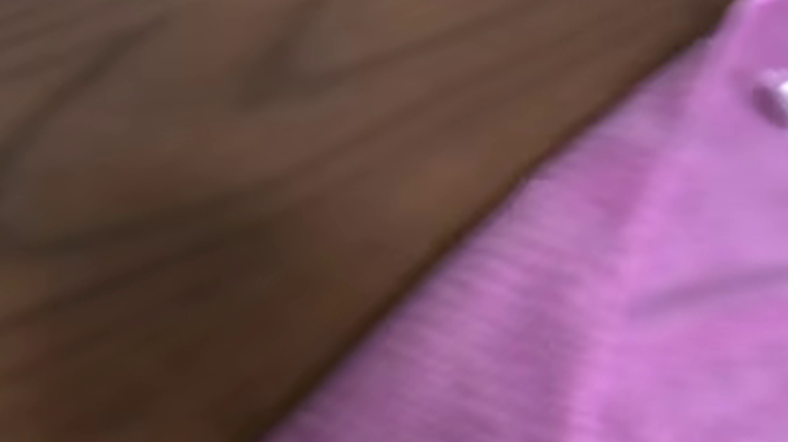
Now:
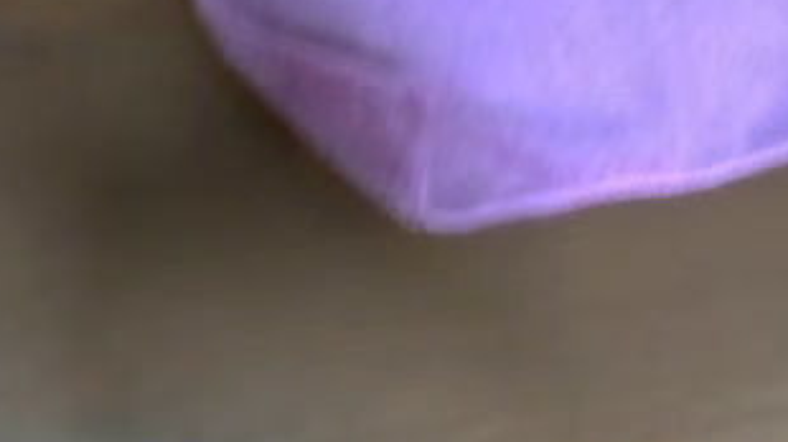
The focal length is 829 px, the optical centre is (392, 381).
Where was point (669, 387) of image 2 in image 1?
out of view
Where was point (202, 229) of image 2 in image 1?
out of view
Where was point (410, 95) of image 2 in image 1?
out of view
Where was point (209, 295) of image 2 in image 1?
out of view
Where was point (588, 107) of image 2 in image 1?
out of view
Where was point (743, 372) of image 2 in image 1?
out of view
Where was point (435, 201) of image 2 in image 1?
out of view
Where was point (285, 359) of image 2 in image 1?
out of view
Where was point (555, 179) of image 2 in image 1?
out of view
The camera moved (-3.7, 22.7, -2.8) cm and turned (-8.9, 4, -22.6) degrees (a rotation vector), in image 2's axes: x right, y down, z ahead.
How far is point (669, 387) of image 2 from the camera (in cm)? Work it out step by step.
In image 1: out of view, so can't triangulate
Depth ≈ 28.7 cm
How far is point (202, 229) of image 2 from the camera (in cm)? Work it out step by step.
In image 1: out of view, so can't triangulate
Depth ≈ 24.3 cm
